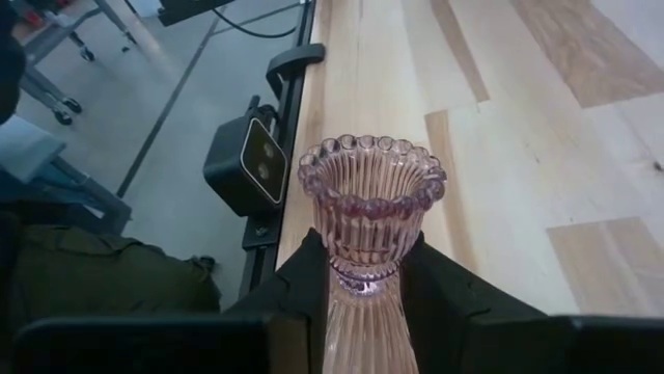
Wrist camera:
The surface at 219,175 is 0.050 m above the table.
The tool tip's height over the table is 0.065 m.
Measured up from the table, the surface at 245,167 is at 0.048 m.
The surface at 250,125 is 0.052 m above the table.
